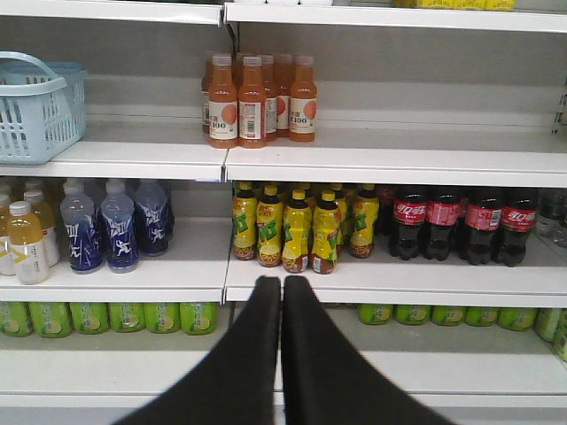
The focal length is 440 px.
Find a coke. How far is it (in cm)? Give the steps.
Location: (410, 204)
Edge pixels: (394, 220), (421, 224)
Size in pixels = √((421 - 394)² + (224 - 220)²) = 27 px
Real size ≈ 6.6 cm
Distance = focal length · real size / size in pixels = 440 · 6.6 / 27 = 107.6 cm
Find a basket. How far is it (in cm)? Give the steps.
Location: (42, 95)
Edge pixels: (43, 62), (43, 162)
Size in pixels = 162 - 62 = 100 px
Real size ≈ 18.4 cm
Distance = focal length · real size / size in pixels = 440 · 18.4 / 100 = 81.0 cm
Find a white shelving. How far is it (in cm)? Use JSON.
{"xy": [190, 272], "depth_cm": 106.3}
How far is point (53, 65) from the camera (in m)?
1.00
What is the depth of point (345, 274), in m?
1.06
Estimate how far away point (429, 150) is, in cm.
102.6
